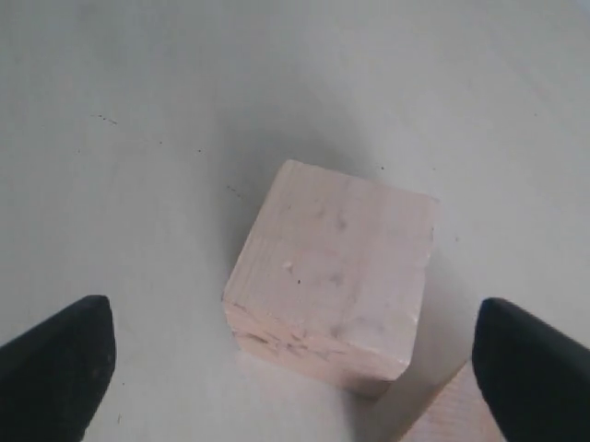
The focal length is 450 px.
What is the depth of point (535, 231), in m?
0.288
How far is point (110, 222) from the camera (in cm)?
29.5
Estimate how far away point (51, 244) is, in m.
0.287
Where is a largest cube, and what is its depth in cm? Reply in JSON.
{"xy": [332, 281], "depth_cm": 17.9}
